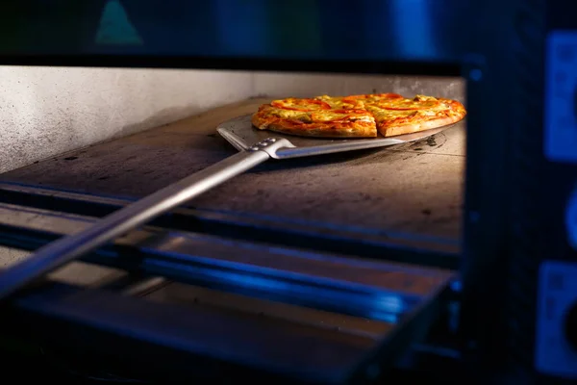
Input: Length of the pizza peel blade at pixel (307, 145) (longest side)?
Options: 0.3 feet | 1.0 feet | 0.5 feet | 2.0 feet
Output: 1.0 feet
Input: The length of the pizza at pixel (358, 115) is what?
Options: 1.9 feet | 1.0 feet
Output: 1.0 feet
